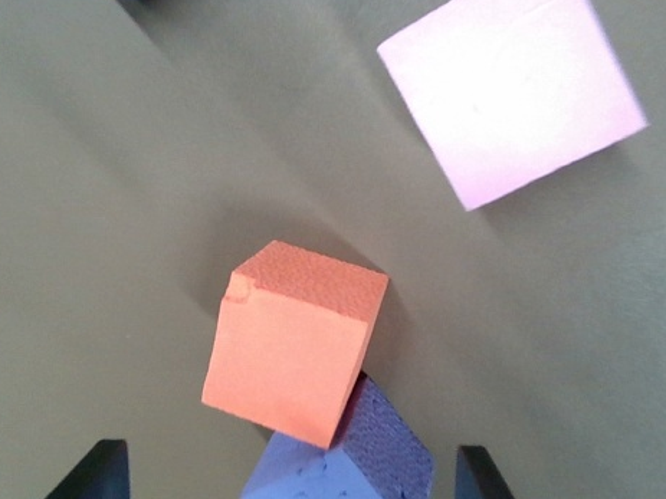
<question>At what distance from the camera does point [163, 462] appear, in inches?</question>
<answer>13.1 in.</answer>
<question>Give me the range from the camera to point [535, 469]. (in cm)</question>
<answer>27.7 cm.</answer>
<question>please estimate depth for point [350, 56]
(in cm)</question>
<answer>24.1 cm.</answer>
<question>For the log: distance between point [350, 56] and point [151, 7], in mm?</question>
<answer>95 mm.</answer>
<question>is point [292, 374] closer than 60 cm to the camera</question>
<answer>Yes.</answer>
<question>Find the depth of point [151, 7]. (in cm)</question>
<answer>25.4 cm.</answer>
